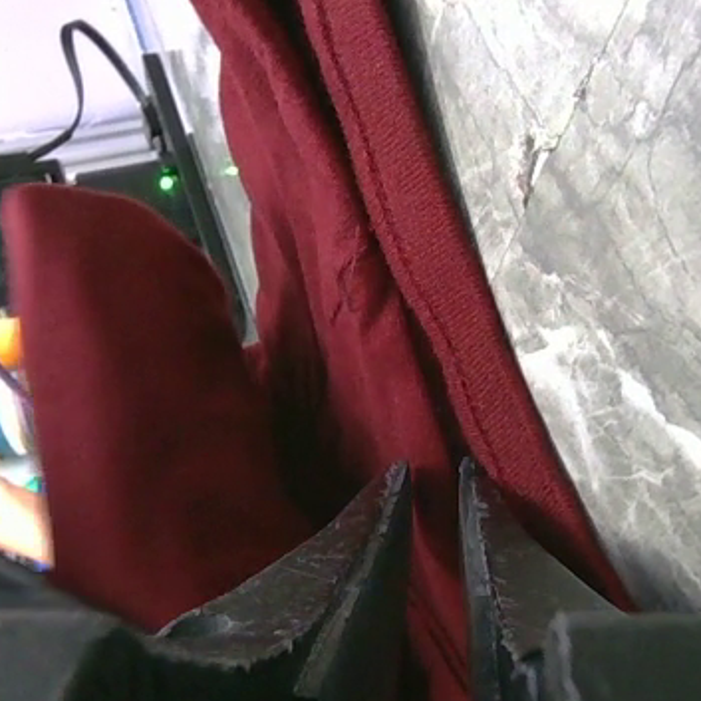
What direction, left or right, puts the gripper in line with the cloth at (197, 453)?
left
